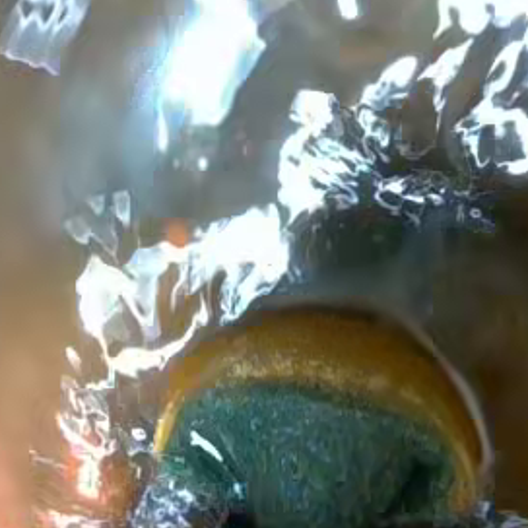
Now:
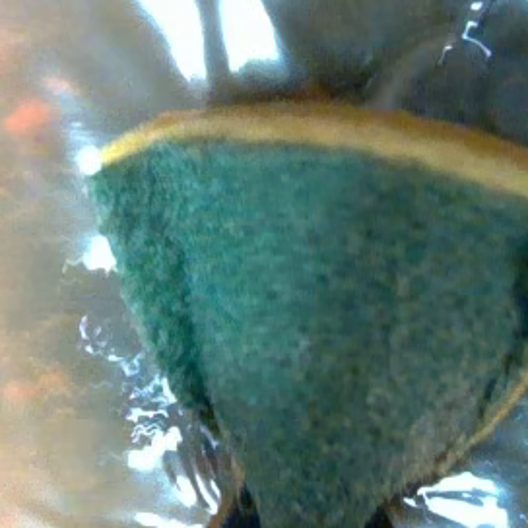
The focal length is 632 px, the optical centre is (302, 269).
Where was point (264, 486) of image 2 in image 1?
on the gripper
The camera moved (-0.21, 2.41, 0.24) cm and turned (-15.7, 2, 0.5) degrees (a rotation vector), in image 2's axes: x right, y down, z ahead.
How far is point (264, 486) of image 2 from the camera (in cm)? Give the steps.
In image 1: it moves with the camera, so can't triangulate
Estimated depth ≈ 7.9 cm
